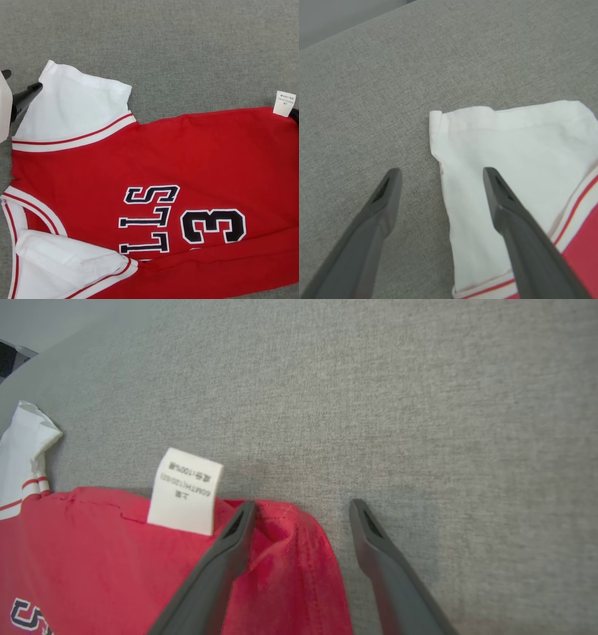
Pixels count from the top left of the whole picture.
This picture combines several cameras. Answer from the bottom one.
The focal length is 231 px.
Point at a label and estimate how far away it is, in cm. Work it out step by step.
Pixel: (186, 490)
Edges: (154, 483), (215, 496)
Apparent size = √((215 - 154)² + (496 - 483)²) = 62 px
Real size ≈ 2.4 cm
Distance = focal length · real size / apparent size = 231 · 2.4 / 62 = 8.9 cm
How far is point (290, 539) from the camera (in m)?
0.091
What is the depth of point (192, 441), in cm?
13.3
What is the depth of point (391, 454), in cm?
9.3
